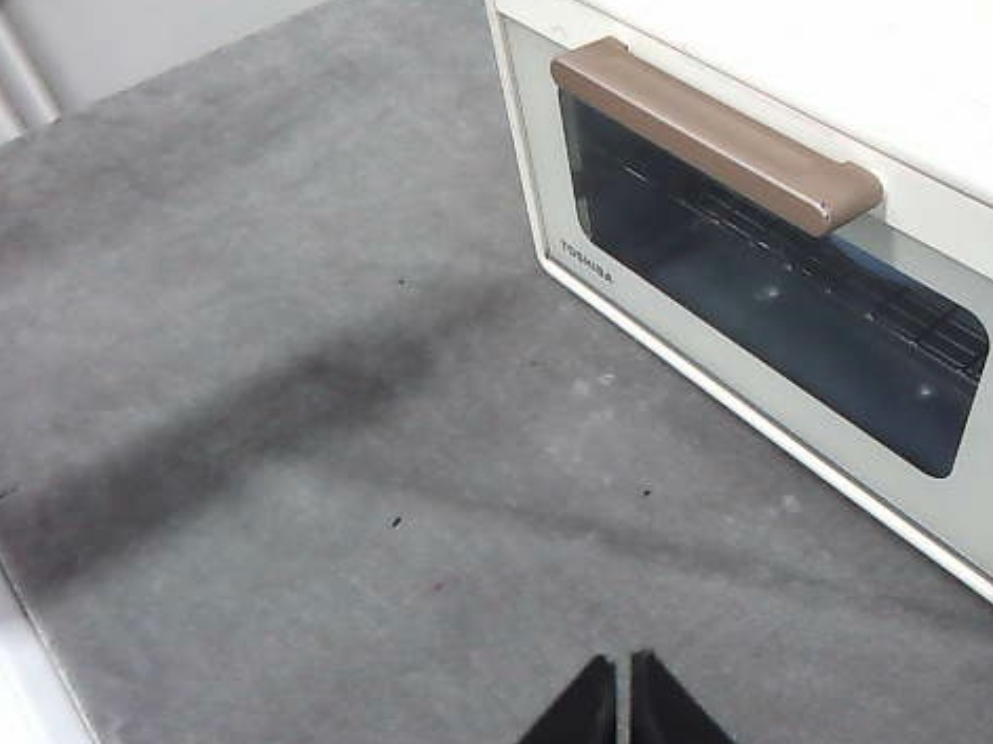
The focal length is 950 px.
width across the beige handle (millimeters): 25
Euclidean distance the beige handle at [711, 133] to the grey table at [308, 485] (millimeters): 277
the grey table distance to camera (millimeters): 484
